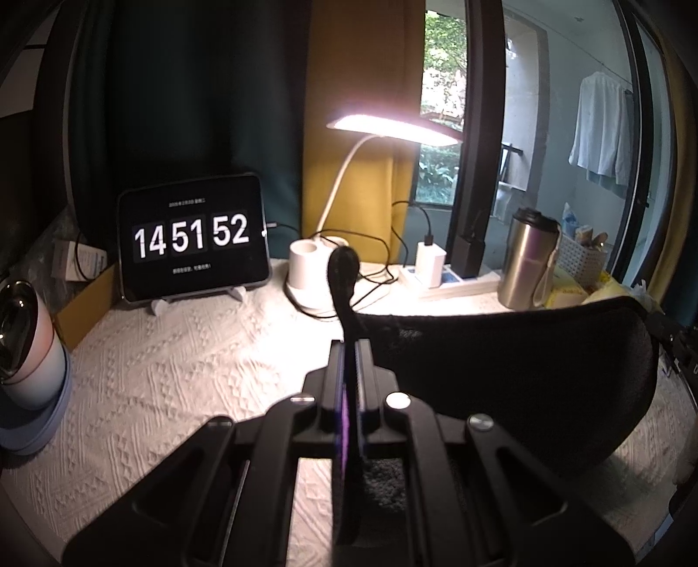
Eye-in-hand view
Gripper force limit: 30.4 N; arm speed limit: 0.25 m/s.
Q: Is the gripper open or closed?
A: Almost closed, around dark fabric
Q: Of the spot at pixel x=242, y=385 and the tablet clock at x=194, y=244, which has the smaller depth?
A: The spot at pixel x=242, y=385
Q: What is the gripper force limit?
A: The gripper force limit is 30.4 N.
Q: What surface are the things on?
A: They are on a table covered with a white textured cloth.
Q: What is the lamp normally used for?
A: Lighting up a desk
